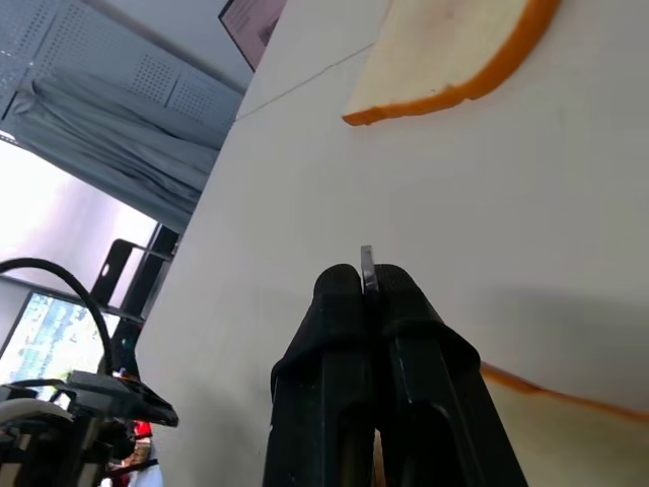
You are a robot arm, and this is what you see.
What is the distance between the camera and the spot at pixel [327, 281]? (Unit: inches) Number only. 3.3
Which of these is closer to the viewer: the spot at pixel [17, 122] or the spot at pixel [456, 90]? spot at pixel [456, 90]
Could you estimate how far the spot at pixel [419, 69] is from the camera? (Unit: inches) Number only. 8.6
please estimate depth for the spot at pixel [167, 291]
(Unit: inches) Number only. 21.9
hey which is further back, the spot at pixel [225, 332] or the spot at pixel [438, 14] spot at pixel [225, 332]
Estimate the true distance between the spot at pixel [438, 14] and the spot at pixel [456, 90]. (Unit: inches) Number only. 2.5
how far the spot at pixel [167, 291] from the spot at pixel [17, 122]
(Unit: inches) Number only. 41.6
